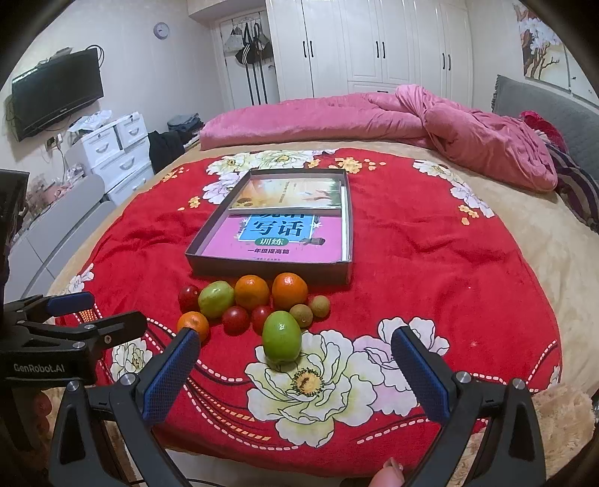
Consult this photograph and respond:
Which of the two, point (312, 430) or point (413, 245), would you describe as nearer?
point (312, 430)

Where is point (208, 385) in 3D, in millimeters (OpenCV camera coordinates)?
(-93, 129, 203)

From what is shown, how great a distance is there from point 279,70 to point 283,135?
6.995 ft

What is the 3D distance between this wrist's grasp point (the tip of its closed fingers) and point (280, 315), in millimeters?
100

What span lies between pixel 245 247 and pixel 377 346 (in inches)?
9.13

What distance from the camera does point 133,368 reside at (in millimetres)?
218

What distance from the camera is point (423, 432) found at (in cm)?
14.3

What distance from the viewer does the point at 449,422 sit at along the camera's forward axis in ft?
0.14

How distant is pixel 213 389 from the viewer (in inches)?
7.91

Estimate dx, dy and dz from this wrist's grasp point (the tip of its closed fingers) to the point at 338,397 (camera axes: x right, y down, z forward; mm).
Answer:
(37, 87, 54)

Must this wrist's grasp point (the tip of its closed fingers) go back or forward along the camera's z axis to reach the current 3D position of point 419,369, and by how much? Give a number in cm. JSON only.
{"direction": "back", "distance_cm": 5.3}

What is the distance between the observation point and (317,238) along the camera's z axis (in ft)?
1.12

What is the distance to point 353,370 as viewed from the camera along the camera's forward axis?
19.7 centimetres

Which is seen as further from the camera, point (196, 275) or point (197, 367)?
point (196, 275)

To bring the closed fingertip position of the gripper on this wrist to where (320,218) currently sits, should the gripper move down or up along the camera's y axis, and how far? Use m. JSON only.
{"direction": "up", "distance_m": 0.111}

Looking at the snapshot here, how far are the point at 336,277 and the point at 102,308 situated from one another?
0.37 m

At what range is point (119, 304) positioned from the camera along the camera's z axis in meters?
0.28

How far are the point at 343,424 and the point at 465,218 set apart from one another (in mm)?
385

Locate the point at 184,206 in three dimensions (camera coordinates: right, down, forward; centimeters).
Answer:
(-24.7, -12.2, 45.4)

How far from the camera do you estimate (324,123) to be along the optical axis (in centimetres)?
73.1

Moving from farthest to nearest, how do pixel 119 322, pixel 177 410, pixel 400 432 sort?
pixel 177 410 → pixel 400 432 → pixel 119 322

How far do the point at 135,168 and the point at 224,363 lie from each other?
1630 mm

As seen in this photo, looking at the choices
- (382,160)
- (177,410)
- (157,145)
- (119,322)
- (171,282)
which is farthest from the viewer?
(157,145)

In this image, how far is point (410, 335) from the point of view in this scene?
9.5 centimetres

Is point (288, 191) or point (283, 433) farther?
point (288, 191)

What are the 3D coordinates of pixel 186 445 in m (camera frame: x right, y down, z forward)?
(-0.128, 0.212, 0.178)

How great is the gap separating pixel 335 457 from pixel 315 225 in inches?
12.66
